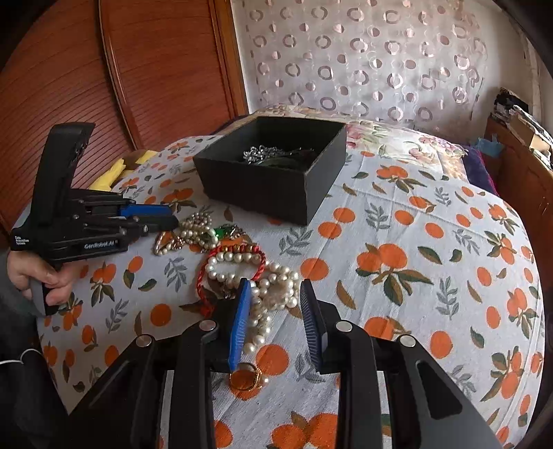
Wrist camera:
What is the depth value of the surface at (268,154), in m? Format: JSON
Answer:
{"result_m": 0.271}
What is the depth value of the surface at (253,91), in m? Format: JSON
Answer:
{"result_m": 1.953}
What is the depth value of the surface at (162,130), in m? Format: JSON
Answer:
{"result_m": 0.837}
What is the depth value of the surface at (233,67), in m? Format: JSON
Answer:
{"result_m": 1.674}
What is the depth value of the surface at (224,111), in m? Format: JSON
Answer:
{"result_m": 1.174}
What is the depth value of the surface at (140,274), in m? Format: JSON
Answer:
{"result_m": 0.176}
